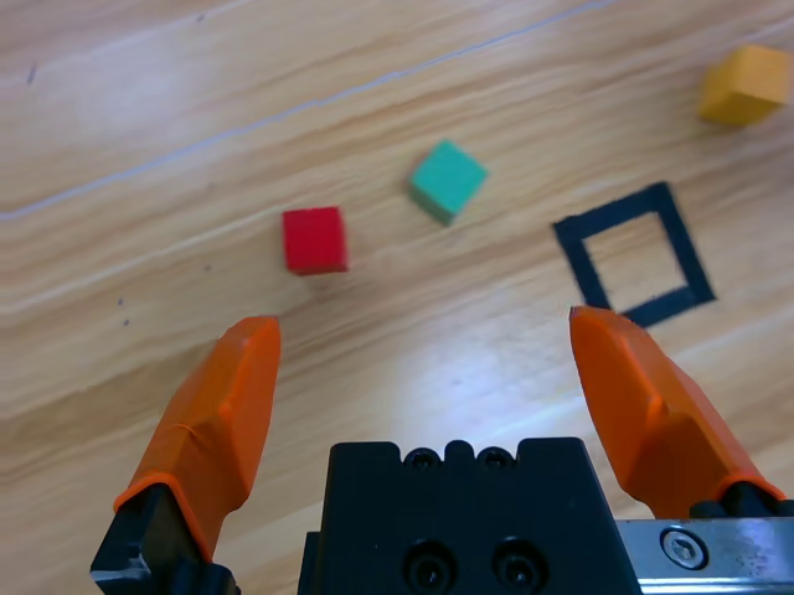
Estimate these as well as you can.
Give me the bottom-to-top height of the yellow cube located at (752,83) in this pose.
It stands 40 millimeters high.

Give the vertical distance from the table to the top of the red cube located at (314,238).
Its top is 42 millimeters up.

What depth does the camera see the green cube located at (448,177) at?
That's 336 millimeters.

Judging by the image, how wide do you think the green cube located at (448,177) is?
About 41 millimeters across.

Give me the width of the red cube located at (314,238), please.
It measures about 41 millimeters.

